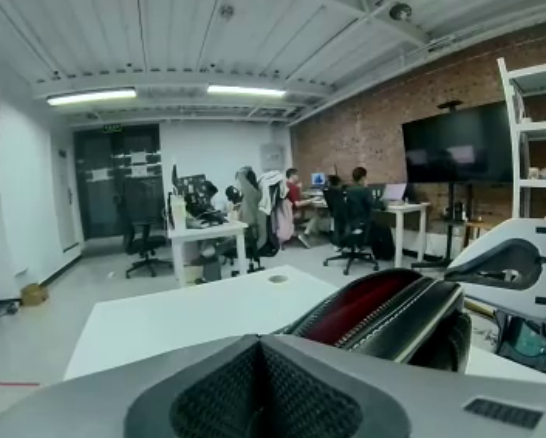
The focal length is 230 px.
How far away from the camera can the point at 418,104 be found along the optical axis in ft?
8.459

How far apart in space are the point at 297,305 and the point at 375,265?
248.8 cm

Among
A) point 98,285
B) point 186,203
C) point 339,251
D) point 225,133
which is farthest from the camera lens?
point 225,133

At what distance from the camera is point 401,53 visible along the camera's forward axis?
101.71 inches

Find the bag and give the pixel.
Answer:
[390,314]

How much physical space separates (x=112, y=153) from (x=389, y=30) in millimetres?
5028

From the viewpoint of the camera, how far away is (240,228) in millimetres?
1751

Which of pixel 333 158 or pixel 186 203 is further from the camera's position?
pixel 333 158

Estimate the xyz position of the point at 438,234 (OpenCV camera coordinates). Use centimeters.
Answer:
(203.7, 19.3, 255.8)

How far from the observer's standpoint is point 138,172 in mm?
4287

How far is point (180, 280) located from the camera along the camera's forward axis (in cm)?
167.4

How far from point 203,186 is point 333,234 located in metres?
1.752

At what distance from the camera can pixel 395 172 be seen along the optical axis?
3.090 metres

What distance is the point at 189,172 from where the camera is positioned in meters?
4.557

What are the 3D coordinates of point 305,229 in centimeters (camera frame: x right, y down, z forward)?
(55.2, 18.3, 391.9)

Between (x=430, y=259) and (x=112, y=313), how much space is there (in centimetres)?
325.0

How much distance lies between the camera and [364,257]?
290.6 cm

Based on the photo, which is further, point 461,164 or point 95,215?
point 95,215
